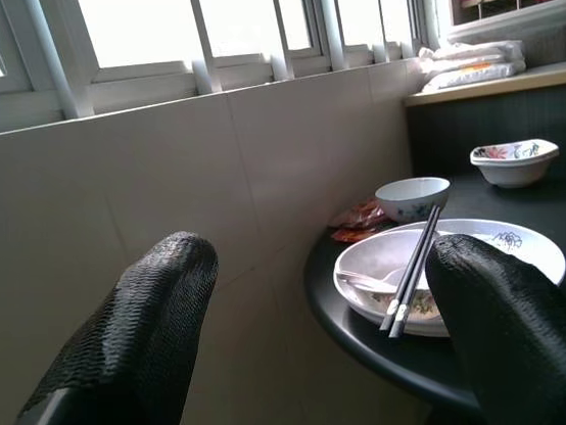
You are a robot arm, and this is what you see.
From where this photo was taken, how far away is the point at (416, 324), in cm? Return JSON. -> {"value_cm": 33.1}
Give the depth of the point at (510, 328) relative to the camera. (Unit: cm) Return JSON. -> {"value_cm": 6.8}
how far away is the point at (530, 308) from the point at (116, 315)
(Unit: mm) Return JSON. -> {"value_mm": 67}
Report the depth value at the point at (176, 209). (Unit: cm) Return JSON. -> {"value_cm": 45.8}
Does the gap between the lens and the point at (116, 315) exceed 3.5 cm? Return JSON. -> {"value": true}
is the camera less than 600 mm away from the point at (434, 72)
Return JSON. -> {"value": false}
